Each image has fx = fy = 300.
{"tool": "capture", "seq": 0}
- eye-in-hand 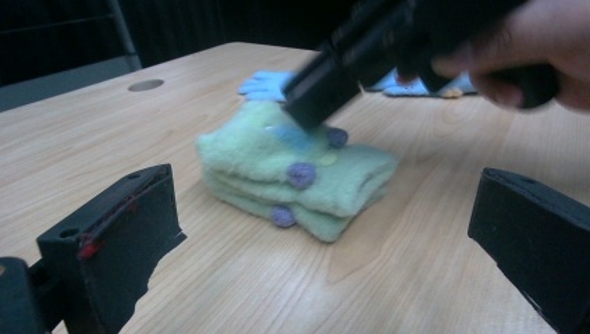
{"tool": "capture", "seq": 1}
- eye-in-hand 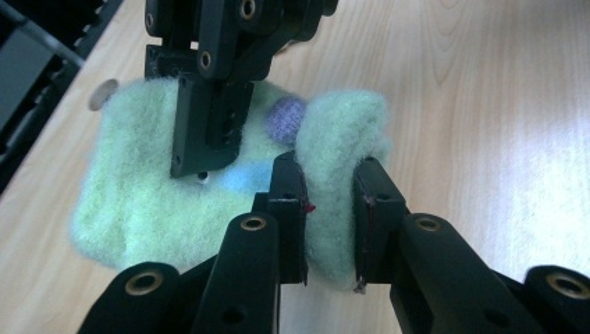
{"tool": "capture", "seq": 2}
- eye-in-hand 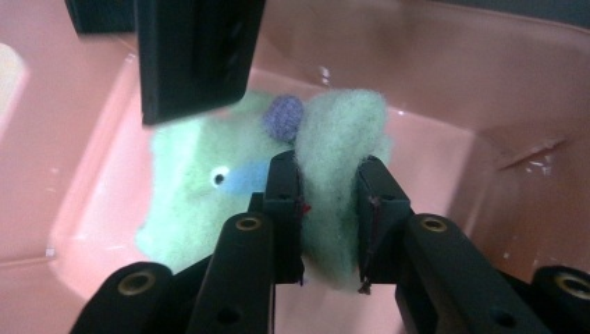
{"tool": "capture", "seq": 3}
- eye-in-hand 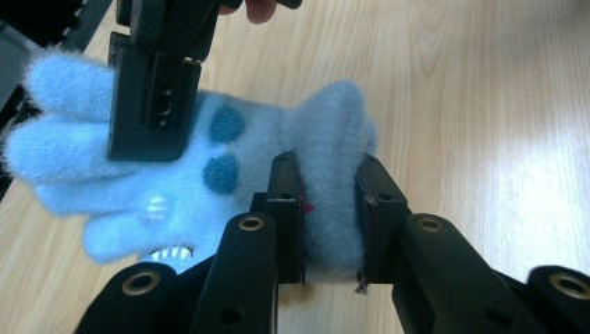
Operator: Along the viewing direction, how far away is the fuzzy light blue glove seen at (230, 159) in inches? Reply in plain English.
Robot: Close to 4.0 inches.
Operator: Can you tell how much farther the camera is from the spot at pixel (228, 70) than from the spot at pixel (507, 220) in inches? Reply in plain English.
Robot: I'd say 5.5 inches.
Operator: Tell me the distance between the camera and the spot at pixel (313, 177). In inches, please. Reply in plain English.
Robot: That's 3.4 inches.
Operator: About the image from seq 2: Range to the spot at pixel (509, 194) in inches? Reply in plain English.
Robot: 5.2 inches, roughly.
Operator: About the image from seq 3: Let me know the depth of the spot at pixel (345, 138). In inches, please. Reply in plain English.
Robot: 3.6 inches or so.
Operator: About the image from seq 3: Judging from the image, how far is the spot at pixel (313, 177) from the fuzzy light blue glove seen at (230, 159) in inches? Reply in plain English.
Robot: Best guess: 1.2 inches.
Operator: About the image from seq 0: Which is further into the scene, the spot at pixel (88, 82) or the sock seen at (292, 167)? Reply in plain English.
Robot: The spot at pixel (88, 82), by depth.
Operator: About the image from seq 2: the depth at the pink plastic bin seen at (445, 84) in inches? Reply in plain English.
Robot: It's roughly 4.6 inches from the lens.
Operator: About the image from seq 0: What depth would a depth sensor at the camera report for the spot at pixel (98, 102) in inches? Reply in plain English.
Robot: 15.4 inches from the camera.
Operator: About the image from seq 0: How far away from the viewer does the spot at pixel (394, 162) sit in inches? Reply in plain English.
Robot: Approximately 7.6 inches.
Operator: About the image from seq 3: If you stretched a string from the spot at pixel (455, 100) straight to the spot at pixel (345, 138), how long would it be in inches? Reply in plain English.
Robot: ~6.7 inches
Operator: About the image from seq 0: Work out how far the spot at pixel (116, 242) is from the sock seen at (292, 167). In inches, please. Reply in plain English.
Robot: Close to 4.5 inches.
